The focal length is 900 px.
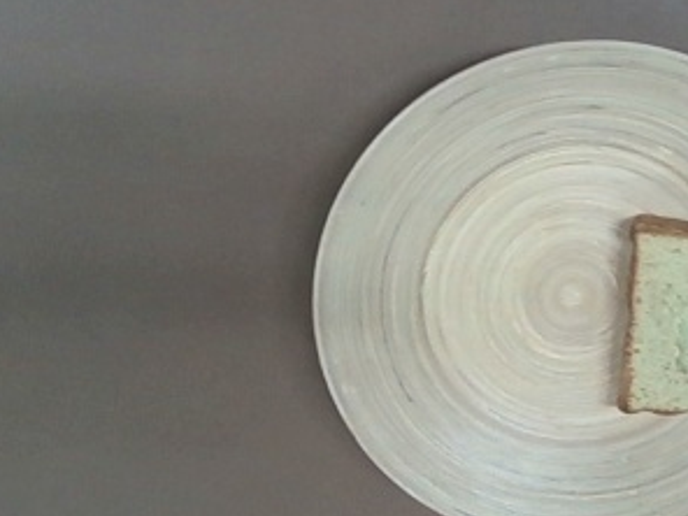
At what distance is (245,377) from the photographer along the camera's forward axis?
57.2 centimetres

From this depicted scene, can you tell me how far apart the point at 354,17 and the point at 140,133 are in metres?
0.140

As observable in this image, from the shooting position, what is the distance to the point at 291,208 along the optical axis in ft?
1.756

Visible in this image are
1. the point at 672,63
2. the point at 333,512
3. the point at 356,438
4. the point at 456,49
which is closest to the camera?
the point at 672,63

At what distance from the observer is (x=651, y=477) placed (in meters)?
0.531

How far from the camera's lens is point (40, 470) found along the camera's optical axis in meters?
0.608

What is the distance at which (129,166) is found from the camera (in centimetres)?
53.6

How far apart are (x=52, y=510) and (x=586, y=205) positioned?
1.311ft

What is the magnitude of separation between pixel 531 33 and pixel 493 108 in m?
0.051

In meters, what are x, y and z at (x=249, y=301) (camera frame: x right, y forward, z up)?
(-0.056, 0.556, -0.026)

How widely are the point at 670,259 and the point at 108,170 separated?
0.325m

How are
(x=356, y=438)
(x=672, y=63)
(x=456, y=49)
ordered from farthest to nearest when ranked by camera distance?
1. (x=356, y=438)
2. (x=456, y=49)
3. (x=672, y=63)

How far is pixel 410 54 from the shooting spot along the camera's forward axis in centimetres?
49.9

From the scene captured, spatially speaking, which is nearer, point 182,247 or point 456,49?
point 456,49

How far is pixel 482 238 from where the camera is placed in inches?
20.30

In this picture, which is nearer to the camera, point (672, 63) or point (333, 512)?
point (672, 63)

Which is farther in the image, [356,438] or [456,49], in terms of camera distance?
[356,438]

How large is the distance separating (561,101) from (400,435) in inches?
8.50

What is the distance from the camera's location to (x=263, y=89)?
51.4 centimetres

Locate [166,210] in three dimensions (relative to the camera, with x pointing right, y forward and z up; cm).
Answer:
(-10.3, 54.3, 2.8)

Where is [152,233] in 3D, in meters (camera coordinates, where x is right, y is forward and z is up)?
(-0.112, 0.548, 0.015)

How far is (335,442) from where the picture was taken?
0.580 metres

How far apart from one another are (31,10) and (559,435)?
0.391 meters
